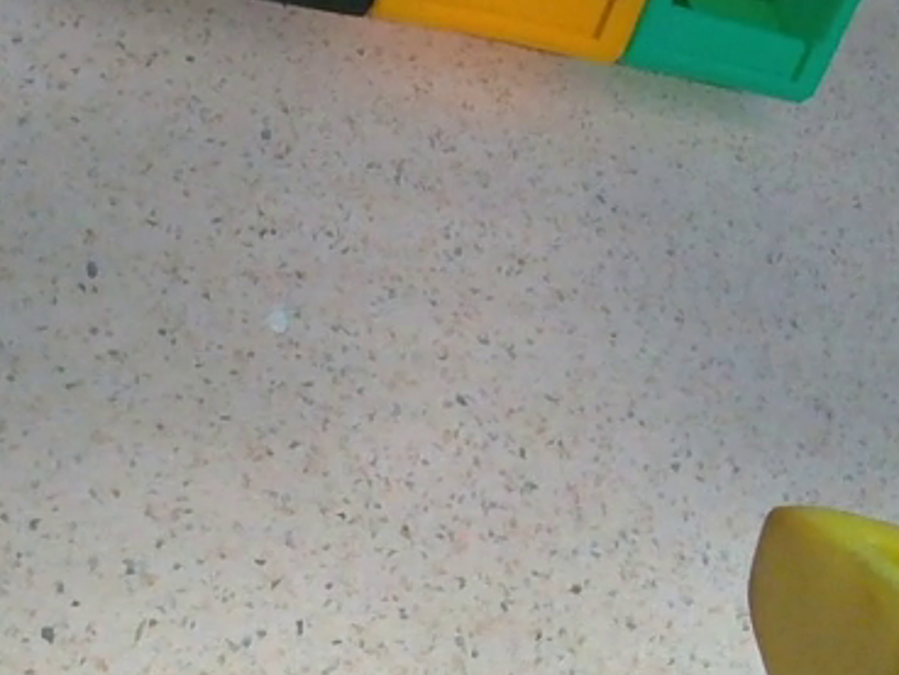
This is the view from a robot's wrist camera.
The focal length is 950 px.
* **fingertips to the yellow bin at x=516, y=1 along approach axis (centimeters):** 30.7
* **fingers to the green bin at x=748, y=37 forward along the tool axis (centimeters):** 35.3
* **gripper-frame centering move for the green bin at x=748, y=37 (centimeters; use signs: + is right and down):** (18.5, 5.4)
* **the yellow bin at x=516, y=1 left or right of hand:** right
